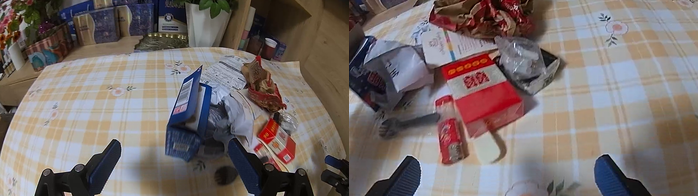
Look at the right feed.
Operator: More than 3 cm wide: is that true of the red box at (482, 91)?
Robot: Yep
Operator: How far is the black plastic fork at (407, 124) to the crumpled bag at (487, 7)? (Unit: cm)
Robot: They're about 16.9 cm apart.
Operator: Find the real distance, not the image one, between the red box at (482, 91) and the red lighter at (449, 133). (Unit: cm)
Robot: approx 5.4 cm
